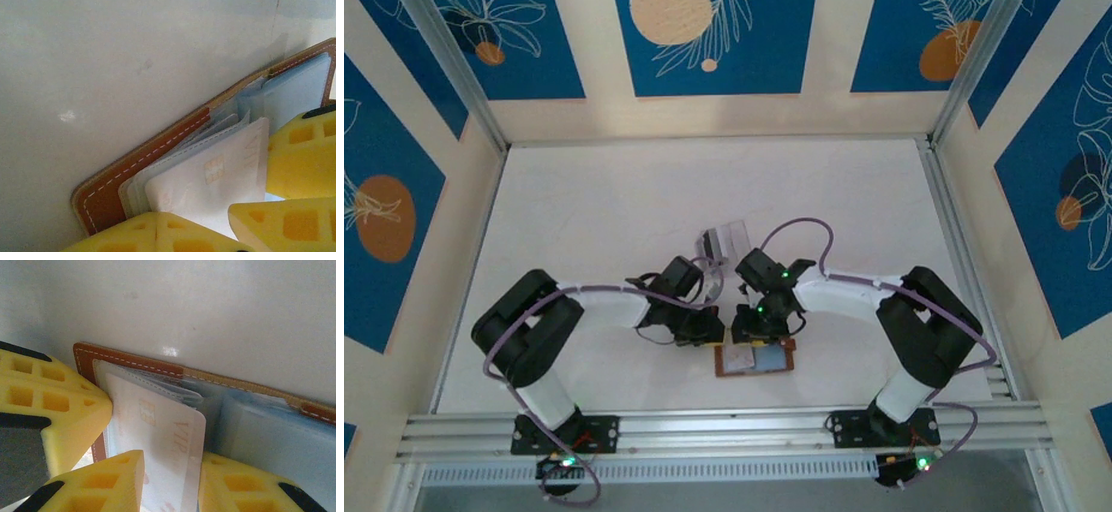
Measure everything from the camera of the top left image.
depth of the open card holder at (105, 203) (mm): 75
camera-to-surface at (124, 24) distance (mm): 63
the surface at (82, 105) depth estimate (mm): 63
